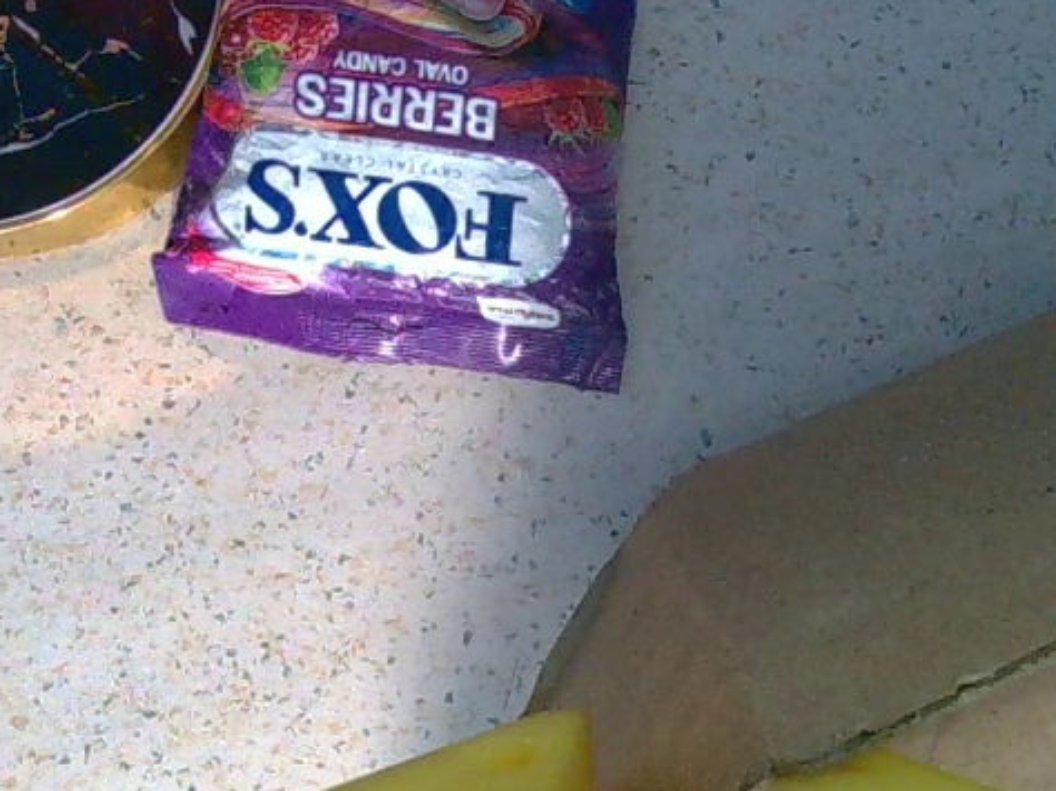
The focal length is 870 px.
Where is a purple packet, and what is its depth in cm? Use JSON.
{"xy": [399, 154], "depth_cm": 23.2}
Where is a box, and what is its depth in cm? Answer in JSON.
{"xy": [990, 511], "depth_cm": 8.8}
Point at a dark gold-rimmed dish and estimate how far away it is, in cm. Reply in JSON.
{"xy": [54, 65], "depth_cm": 23.9}
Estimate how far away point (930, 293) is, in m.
0.281
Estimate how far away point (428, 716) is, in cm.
26.0
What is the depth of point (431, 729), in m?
0.260
